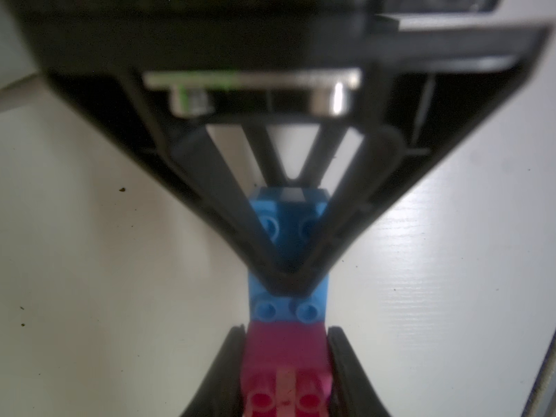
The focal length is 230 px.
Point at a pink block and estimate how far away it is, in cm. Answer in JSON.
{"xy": [286, 369], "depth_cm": 7.3}
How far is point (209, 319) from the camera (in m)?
0.188
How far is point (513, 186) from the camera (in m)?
0.146
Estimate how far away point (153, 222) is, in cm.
16.2
